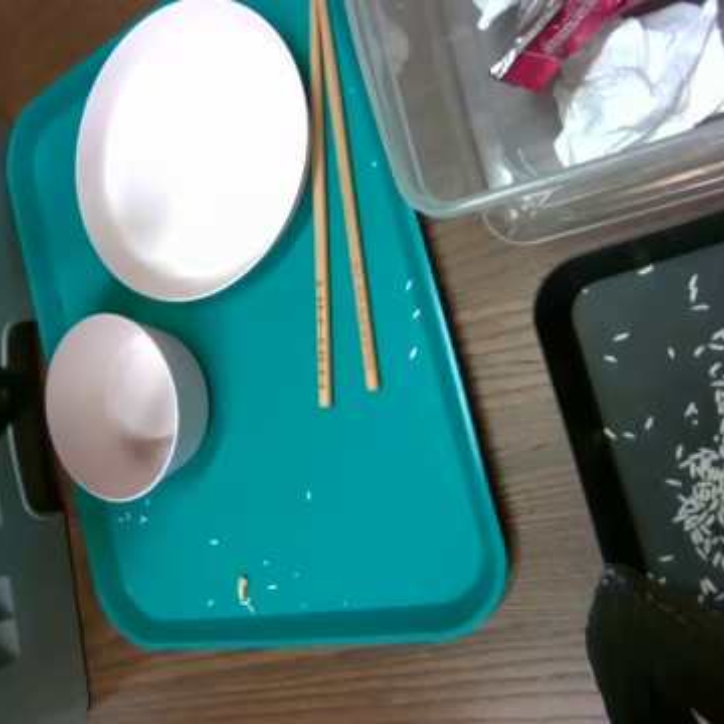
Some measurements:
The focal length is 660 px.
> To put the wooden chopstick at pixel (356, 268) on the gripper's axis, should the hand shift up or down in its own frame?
Down
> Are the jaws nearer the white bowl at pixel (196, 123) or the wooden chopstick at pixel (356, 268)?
The wooden chopstick
